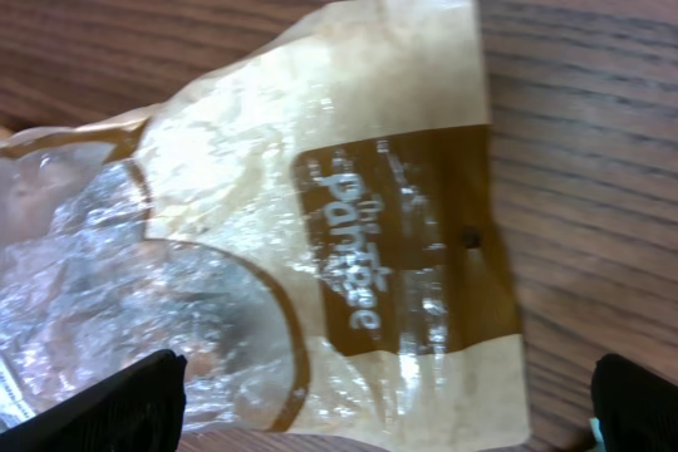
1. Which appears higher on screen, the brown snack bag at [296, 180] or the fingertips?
The brown snack bag at [296, 180] is higher in the picture.
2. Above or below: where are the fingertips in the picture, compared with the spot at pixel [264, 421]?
The fingertips appear above the spot at pixel [264, 421] in the picture.
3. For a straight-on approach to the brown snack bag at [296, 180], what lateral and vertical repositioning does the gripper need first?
Move the gripper 3.2 centimetres to the left and 3.0 centimetres up.
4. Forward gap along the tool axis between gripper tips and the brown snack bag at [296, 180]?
Estimated 5.1 centimetres.
